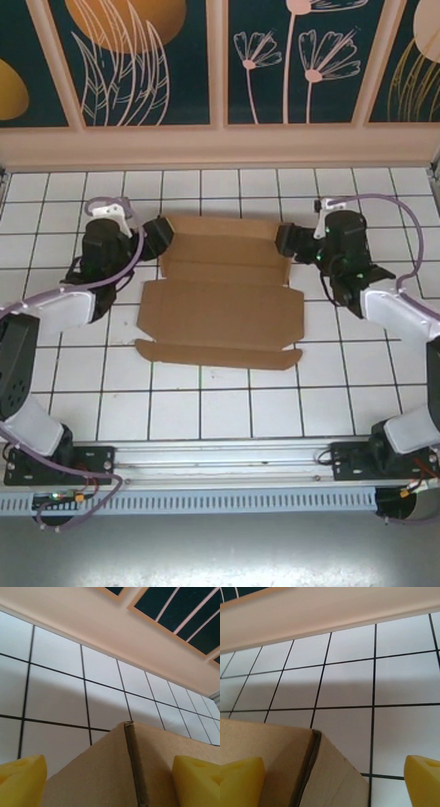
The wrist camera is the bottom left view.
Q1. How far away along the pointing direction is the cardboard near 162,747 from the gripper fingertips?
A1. 0.011m.

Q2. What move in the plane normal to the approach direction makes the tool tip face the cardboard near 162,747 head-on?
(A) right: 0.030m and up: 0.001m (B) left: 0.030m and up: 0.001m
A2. (A)

